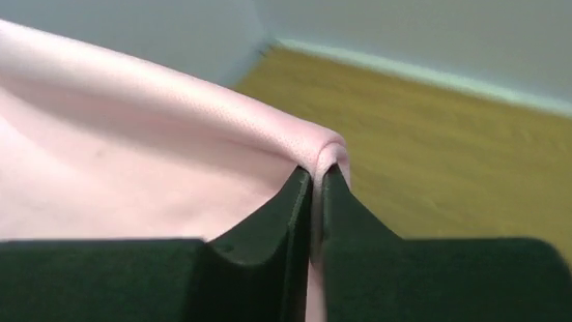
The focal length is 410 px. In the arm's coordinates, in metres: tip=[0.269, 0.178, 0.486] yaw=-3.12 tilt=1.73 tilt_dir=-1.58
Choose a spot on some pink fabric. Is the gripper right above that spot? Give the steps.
Pink fabric: at (122, 147)
Going straight down, the gripper lands at: (317, 169)
Offset right in the image ≈ -0.106 m
Offset up in the image ≈ 0.044 m
Image right, in the arm's axes = (cos(yaw), sin(yaw)) = (cos(-3.12), sin(-3.12)) = (-1.000, -0.022)
Image up, in the arm's axes = (-sin(yaw), cos(yaw)) = (0.022, -1.000)
Move = offset right × image right + offset up × image up = -0.106 × (-1.000, -0.022) + 0.044 × (0.022, -1.000) = (0.107, -0.042) m
Target = tip + move = (0.269, 0.178) + (0.107, -0.042) = (0.376, 0.136) m
Length of the move = √(0.107² + (-0.042)²) = 0.115 m
Lined up (within 0.02 m)? 0.115 ≥ 0.02, so no
